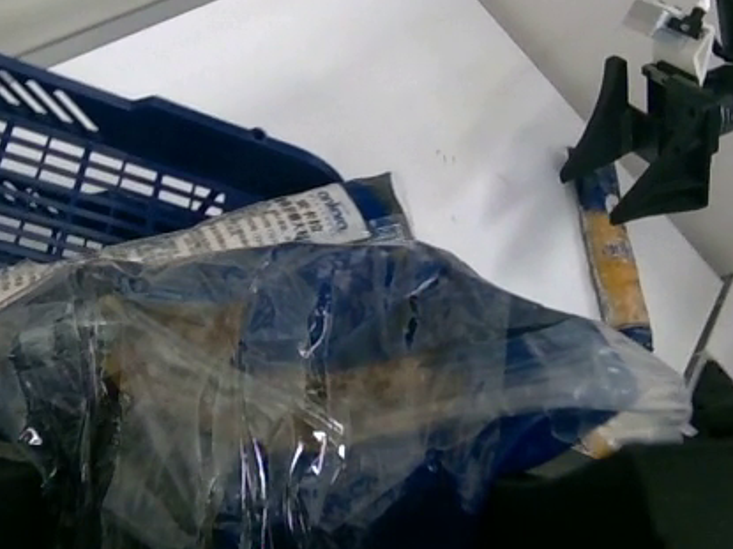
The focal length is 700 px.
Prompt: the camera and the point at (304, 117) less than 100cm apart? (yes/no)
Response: Yes.

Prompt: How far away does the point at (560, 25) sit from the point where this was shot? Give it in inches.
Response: About 38.8in.

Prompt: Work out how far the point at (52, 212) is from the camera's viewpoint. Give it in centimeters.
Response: About 35.5cm.

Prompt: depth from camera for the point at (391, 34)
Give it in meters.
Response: About 0.875m.

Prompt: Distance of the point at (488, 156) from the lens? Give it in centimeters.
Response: About 87.8cm.

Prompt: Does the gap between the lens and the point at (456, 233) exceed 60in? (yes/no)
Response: No.

